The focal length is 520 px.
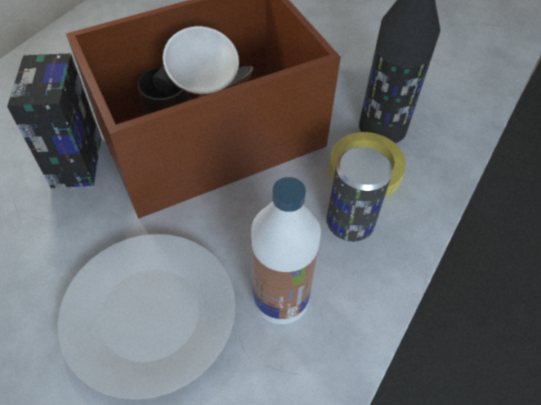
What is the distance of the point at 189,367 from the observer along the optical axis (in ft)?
1.90

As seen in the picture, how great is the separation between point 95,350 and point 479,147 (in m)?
0.61

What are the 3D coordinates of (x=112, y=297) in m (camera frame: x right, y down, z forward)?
(-0.194, 0.117, 0.636)

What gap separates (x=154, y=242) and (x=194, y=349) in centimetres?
15.3

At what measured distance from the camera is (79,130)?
2.244 ft

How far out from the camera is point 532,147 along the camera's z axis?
1.73 metres

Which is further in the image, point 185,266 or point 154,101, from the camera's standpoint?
point 154,101

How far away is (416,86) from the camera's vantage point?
27.85 inches

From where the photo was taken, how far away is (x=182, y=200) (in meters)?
0.72

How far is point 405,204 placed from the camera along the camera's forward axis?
0.73 metres

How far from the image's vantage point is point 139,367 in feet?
1.92

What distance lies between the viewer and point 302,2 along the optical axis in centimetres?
101.1

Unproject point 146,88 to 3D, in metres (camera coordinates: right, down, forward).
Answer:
(-0.183, -0.168, 0.759)

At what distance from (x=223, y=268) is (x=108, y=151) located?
10.96 inches

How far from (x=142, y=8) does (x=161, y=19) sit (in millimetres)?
320

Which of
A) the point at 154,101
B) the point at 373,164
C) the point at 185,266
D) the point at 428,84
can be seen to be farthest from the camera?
the point at 428,84
